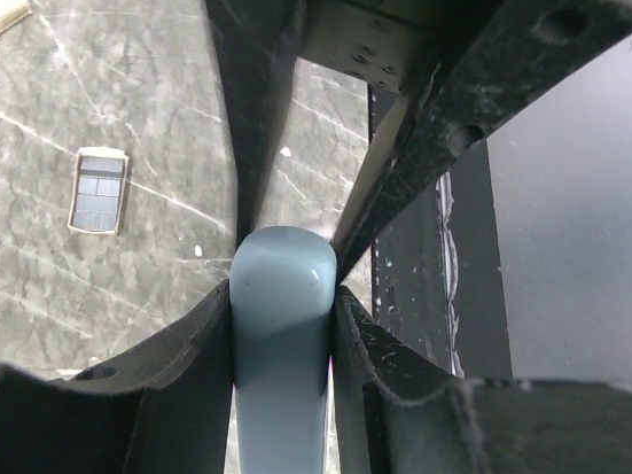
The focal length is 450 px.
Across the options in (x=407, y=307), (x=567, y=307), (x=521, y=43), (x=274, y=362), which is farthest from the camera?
(x=567, y=307)

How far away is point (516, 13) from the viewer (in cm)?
7.4

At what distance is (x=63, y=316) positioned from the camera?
28.1 cm

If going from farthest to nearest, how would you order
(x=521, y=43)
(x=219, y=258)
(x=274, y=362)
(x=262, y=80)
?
(x=219, y=258) → (x=274, y=362) → (x=262, y=80) → (x=521, y=43)

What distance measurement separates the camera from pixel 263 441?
138mm

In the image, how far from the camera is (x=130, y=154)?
0.322 meters

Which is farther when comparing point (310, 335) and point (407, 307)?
point (407, 307)

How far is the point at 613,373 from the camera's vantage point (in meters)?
0.393

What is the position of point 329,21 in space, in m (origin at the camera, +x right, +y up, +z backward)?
(0.004, 0.059, -0.123)

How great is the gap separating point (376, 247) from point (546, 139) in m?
0.225

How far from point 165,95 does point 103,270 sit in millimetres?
142

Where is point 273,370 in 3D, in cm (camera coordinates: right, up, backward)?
(-1.2, -3.8, -12.6)

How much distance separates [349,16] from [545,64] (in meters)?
0.056

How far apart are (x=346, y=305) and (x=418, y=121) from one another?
5.0cm

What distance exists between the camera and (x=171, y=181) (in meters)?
0.326

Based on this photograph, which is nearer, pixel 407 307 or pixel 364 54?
pixel 364 54

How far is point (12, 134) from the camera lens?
0.301 m

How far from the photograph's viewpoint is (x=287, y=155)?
36.0cm

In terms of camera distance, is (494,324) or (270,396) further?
(494,324)

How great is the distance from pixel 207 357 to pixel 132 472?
0.035 m

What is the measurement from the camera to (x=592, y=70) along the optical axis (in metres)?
0.497

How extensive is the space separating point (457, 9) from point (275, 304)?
8.2 centimetres

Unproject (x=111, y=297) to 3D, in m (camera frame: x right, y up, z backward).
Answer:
(-0.135, -0.040, -0.293)
